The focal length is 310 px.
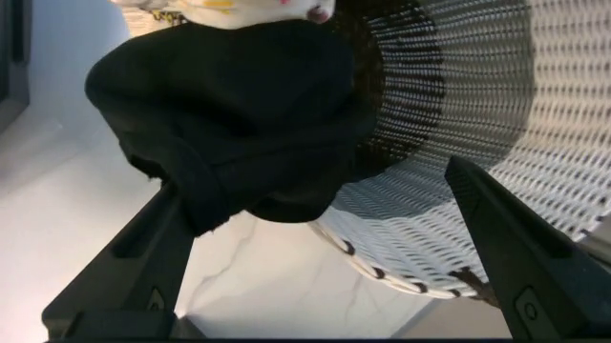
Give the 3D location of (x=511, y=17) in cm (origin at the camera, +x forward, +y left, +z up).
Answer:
(41.7, -28.5, 21.3)

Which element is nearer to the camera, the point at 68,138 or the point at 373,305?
the point at 68,138

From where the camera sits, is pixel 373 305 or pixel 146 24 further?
pixel 373 305

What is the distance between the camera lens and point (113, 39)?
493 mm

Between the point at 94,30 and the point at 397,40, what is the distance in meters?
0.520

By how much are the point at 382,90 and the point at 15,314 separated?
84.7 centimetres

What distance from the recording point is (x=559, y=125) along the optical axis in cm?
45.1

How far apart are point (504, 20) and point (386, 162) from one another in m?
0.287

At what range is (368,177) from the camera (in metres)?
0.556

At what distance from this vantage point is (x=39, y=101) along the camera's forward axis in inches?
19.05

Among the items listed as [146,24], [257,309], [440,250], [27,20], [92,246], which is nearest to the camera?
[146,24]

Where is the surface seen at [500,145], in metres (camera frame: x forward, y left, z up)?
(0.499, -0.322, 0.044)

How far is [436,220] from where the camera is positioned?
1.297 ft

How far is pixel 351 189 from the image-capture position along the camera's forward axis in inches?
19.70

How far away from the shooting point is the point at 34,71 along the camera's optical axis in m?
0.470

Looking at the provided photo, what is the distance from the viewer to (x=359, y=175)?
568 mm

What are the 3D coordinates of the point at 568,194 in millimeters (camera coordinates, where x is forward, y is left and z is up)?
(385, -336, -29)

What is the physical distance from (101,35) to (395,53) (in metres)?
0.519

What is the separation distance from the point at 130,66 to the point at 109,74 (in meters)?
0.015

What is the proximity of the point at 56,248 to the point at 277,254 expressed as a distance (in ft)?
1.445

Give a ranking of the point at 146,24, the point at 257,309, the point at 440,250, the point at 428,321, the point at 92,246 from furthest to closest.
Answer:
1. the point at 428,321
2. the point at 257,309
3. the point at 92,246
4. the point at 440,250
5. the point at 146,24

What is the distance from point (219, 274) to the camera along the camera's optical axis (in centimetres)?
70.9
